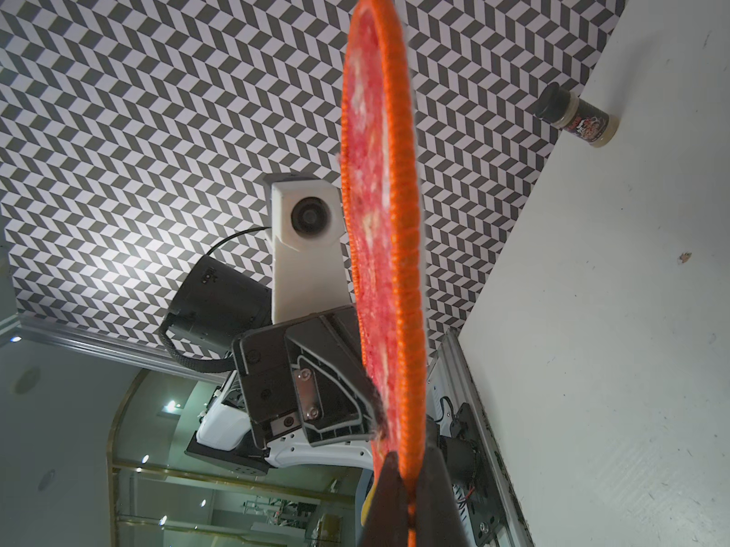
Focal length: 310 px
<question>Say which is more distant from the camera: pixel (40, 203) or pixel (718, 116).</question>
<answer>pixel (40, 203)</answer>
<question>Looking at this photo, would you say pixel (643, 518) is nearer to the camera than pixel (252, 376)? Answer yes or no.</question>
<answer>no</answer>
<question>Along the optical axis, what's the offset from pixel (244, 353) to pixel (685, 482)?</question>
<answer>30 mm</answer>
